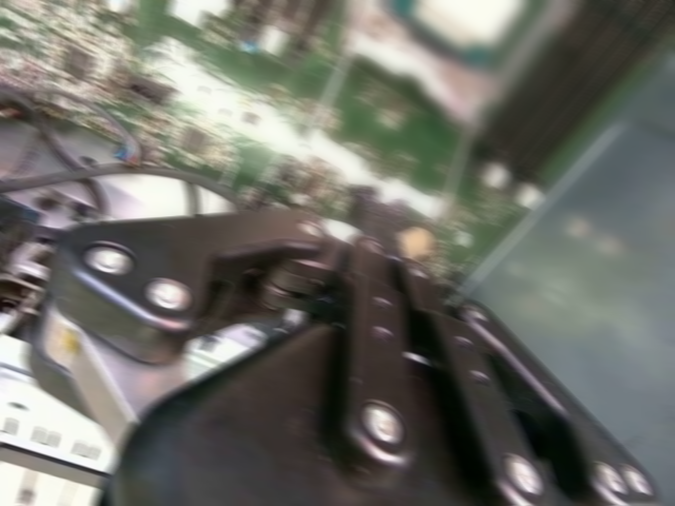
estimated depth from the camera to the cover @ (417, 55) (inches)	6.9
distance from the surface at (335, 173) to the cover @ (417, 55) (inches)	2.6
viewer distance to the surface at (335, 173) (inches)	8.3
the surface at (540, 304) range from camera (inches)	7.2
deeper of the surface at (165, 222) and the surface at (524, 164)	surface at (524, 164)
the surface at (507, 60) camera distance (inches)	7.1
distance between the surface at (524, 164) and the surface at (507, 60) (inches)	1.9
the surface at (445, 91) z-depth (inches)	7.1
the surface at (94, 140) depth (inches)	8.5
